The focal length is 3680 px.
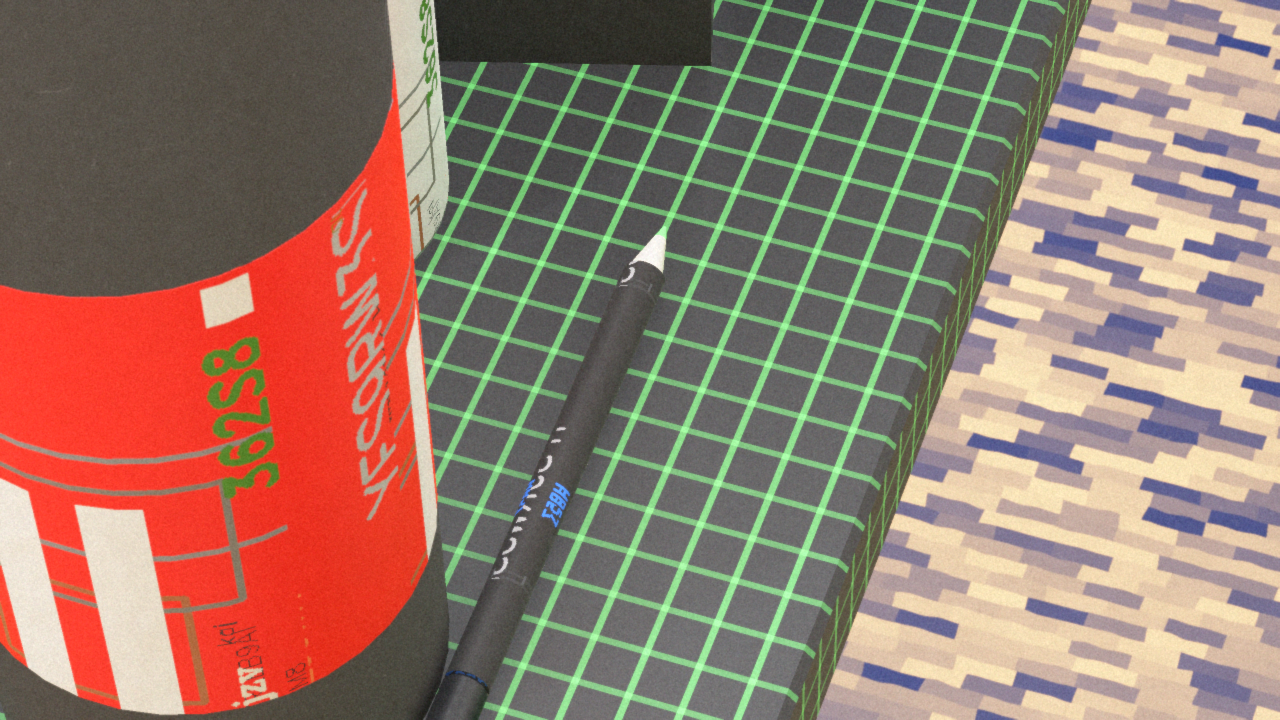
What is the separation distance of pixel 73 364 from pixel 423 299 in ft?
0.635

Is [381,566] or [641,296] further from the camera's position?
[641,296]

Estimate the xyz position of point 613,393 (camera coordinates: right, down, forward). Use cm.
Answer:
(-0.5, 0.7, 74.0)

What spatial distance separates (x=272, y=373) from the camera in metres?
0.589

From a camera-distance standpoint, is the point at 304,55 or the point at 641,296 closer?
the point at 304,55

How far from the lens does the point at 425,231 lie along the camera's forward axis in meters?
0.764

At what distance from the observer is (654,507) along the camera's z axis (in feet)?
2.393

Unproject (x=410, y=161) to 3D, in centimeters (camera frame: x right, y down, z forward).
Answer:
(-4.6, -4.0, 74.4)

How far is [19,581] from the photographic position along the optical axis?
0.634 m

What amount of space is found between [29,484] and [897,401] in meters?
0.207

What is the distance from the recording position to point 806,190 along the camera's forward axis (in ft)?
2.564

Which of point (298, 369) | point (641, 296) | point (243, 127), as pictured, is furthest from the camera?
point (641, 296)

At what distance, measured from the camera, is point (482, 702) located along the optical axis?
2.277ft

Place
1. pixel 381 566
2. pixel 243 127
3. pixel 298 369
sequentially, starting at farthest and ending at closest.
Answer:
pixel 381 566 → pixel 298 369 → pixel 243 127

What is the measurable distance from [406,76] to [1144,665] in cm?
116.5

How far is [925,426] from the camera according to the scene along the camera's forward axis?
30.40 inches

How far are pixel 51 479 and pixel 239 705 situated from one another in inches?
2.75

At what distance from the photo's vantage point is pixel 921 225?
0.775 m

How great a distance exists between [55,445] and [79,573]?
0.118 feet

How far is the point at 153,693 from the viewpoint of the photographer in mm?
647

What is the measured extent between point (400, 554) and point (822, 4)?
0.702ft

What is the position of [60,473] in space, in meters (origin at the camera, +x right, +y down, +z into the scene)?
(-0.095, 0.019, 0.600)
